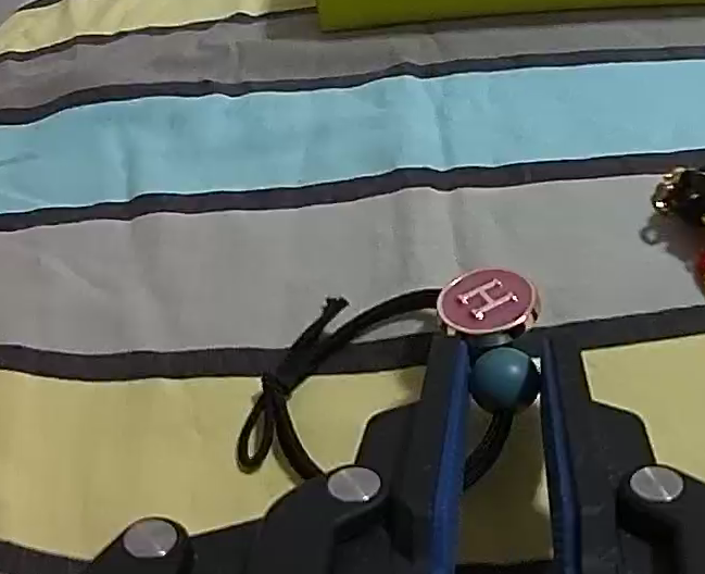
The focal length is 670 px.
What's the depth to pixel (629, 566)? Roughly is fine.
0.07 m
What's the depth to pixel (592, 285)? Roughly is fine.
0.15 m
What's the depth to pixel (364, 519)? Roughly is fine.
0.08 m
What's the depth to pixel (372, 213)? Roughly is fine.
0.17 m
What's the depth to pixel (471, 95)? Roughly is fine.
0.19 m
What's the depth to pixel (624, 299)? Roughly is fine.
0.14 m
